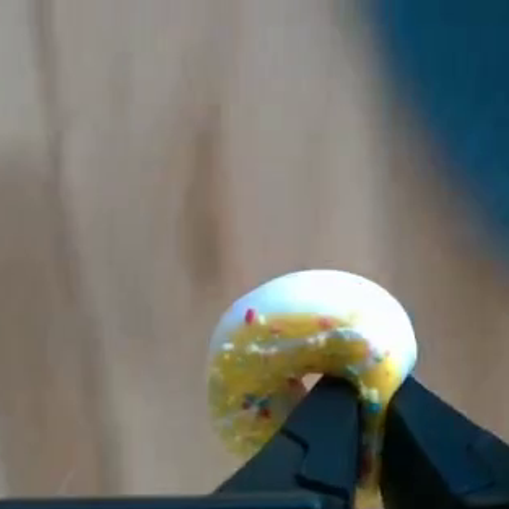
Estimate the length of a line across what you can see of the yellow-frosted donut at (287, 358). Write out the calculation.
Real span ~ 3.6 cm
Opposite edges: (212, 343), (394, 392)
Span in the image = sqrt((394 - 212)**2 + (392 - 343)**2) = 188 px
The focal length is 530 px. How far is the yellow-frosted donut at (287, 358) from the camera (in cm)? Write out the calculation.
Depth = focal length * real span / span in the image = 530 * 3.6 / 188 = 10.1 cm
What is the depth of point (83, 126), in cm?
15.8
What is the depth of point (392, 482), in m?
0.084
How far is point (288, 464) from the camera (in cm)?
6.5
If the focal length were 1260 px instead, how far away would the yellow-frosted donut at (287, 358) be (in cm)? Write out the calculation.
Depth = focal length * real span / span in the image = 1260 * 3.6 / 188 = 24.1 cm
